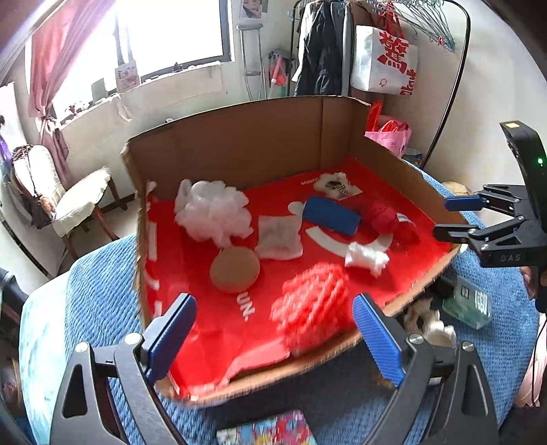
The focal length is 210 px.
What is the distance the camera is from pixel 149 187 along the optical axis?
0.225 meters

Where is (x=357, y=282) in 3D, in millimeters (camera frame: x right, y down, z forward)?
(92, 50, 216)

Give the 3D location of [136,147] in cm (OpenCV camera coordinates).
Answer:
(-17.1, -11.2, 20.3)

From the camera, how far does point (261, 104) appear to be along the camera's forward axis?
0.238 m

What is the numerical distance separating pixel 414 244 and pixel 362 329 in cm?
21.5

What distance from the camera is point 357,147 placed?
33.3cm

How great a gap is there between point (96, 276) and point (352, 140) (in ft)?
1.561

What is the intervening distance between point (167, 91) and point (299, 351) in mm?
1693

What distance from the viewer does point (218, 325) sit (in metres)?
0.185

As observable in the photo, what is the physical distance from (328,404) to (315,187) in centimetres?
29.5

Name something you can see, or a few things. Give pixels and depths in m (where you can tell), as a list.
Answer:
- white wad [365, 257]: 0.213 m
- white mesh pouf [212, 212]
- cardboard box [239, 136]: 0.260 m
- blue sponge block [330, 215]: 0.272 m
- tan round sponge [234, 270]: 0.223 m

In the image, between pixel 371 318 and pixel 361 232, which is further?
pixel 361 232

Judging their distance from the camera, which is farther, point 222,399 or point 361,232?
point 361,232

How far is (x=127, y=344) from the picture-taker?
0.061 meters

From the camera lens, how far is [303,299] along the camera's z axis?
15.1cm

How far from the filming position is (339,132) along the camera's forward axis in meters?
0.318

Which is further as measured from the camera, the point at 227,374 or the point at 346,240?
the point at 346,240

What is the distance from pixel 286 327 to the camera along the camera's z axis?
14.0 centimetres
